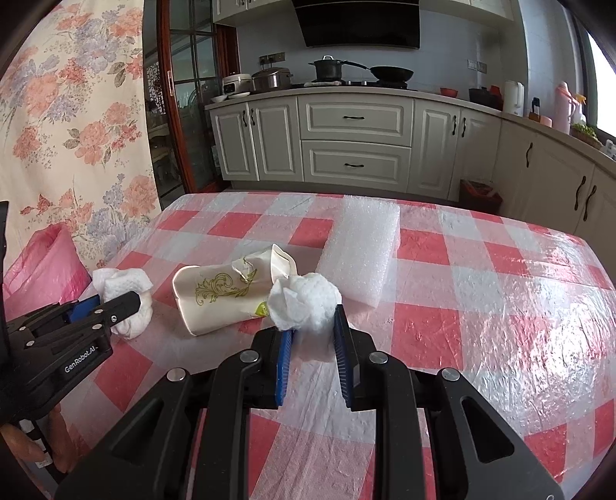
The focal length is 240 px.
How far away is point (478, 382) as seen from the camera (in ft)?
0.382

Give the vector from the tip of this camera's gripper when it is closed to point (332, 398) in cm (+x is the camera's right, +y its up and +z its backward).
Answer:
(1.3, -5.4, 0.1)

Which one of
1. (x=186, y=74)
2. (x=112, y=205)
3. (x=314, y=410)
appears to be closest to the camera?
(x=314, y=410)

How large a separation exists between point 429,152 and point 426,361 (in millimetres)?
1477

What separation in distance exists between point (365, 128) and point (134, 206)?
4.337ft

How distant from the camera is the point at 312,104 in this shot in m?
1.312

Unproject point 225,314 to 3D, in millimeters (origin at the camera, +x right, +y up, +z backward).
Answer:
(-64, -46, -169)

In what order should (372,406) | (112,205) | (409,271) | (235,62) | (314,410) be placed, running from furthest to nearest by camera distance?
(235,62) > (112,205) > (409,271) > (314,410) > (372,406)

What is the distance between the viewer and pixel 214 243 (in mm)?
269

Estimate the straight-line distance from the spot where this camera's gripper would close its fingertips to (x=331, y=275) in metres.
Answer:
0.055

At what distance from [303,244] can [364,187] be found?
1436mm

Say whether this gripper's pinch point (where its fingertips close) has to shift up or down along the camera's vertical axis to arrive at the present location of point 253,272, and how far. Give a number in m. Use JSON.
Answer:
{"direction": "up", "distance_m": 0.023}

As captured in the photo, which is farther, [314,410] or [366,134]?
[366,134]

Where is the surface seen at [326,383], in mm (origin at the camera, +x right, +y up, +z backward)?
(11, -83, -137)

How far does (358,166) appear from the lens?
1.482 m

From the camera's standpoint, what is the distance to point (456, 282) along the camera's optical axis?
0.627 ft

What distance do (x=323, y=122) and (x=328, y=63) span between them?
0.495m

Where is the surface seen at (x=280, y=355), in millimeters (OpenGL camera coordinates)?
(-10, -36, -78)

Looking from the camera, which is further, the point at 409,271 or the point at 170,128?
the point at 170,128

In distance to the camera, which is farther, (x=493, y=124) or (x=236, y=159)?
(x=236, y=159)

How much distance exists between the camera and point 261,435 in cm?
11.0

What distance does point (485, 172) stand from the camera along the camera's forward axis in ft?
3.785

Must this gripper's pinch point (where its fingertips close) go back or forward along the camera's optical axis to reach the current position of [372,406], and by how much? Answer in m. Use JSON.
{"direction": "back", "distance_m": 0.068}

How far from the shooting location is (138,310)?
14.9cm

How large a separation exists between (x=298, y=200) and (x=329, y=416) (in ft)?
0.911

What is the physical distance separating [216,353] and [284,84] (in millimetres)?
1899

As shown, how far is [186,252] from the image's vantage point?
26.1 centimetres
